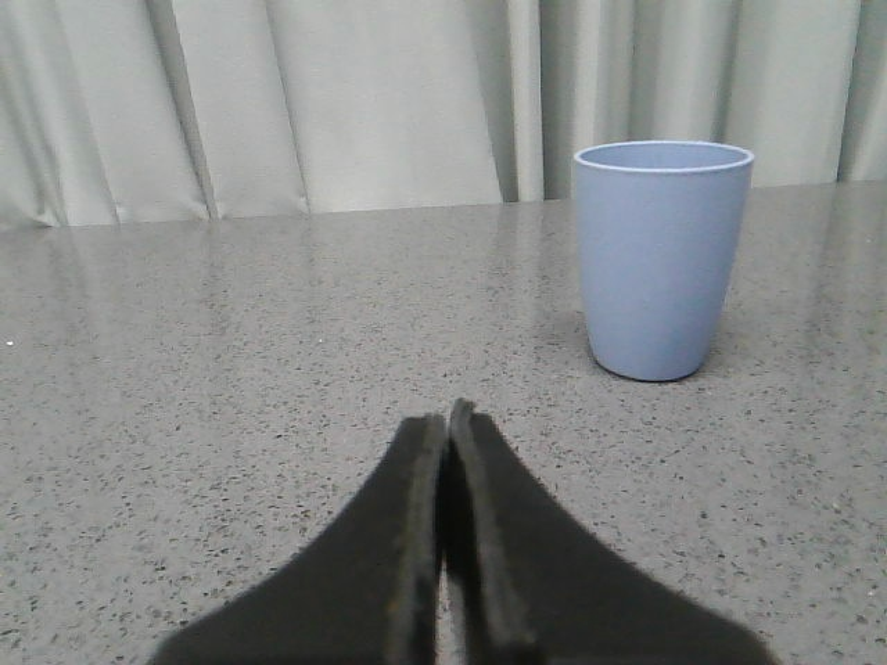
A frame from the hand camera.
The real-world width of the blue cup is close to 7 centimetres.
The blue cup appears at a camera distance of 28 centimetres.
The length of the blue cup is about 12 centimetres.
